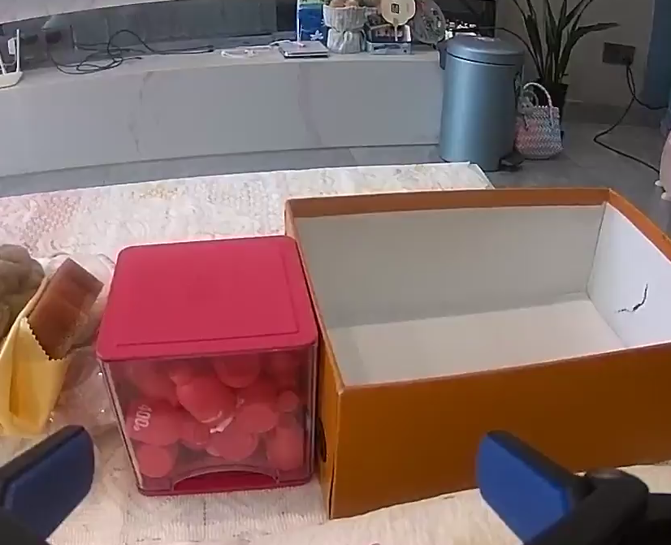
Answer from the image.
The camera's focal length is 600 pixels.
Q: Checking: how far is point x=579, y=420 from point x=406, y=431? (Unit: mm) No need to be exact.
A: 110 millimetres
Q: distance camera point x=582, y=148
(Unit: mm) No need to be exact.
A: 2084 millimetres
Q: How much distance separates the camera from point x=247, y=484? (Unit: mm) No need to be exact.
A: 361 millimetres
